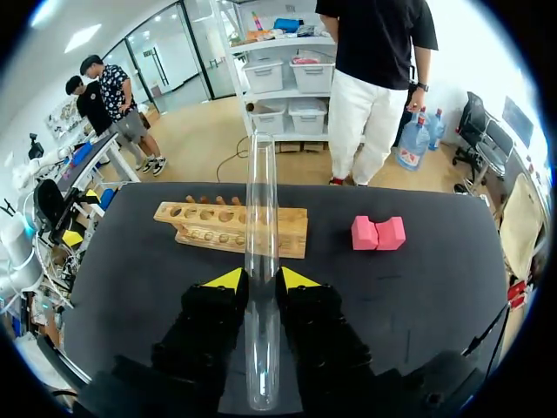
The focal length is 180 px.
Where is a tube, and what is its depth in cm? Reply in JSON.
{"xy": [262, 321], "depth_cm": 9.0}
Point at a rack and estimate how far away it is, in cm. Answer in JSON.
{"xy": [289, 91], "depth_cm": 117.3}
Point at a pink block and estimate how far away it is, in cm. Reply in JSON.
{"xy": [364, 232], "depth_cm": 24.2}
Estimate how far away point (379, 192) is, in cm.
32.1
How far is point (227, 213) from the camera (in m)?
0.248
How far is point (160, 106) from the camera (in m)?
3.420
